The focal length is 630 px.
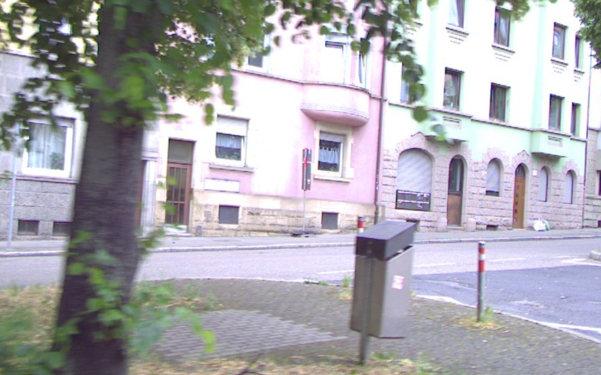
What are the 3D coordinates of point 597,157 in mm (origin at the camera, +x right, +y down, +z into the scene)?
(15697, -1472, 34054)

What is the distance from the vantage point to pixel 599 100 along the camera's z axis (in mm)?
34370

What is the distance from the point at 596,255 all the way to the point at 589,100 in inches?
824

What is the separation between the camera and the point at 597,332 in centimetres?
715

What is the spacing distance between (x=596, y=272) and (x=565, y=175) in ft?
73.6

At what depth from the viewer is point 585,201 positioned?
34013 mm

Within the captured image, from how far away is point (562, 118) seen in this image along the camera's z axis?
33300mm

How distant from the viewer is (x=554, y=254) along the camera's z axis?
51.3ft

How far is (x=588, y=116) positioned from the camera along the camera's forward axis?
3396cm

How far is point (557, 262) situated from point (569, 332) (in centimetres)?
716

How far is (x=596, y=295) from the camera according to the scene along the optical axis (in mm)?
9535

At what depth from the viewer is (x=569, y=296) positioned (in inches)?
369

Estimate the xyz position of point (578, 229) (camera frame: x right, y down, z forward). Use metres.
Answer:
(12.79, 1.77, 29.42)

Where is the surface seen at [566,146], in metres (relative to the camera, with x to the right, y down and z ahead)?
(13.68, -1.90, 32.79)

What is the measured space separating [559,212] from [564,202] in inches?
25.5

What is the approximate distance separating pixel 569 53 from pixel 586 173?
5.88 metres

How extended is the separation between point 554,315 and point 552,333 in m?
1.01

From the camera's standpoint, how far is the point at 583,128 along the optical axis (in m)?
33.6
